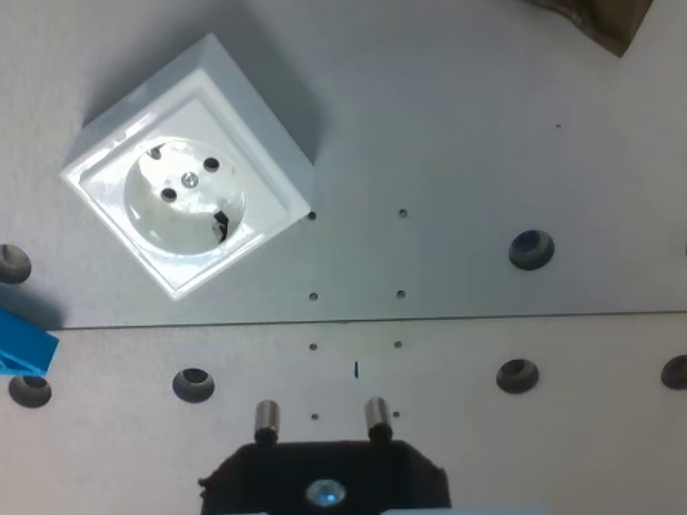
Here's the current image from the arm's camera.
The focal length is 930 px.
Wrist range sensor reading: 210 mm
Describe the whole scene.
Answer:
A square white housing with a round two-hole socket rests at an angle on a pale grey metal surface. The surface has large and small round holes and a seam running across it. A black gripper part with two metal-tipped prongs is at the bottom, with a blue object at the left edge and a brownish object at the top right.
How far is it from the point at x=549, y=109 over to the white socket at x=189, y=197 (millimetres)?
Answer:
135 mm
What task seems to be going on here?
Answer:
Possibly approaching or handling a power socket
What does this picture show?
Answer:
A white power socket sits on a grey metal surface with holes in it, seen from above with a dark gripper at the bottom edge.
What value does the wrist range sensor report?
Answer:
210 mm
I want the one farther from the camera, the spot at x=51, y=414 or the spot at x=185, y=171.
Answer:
The spot at x=51, y=414
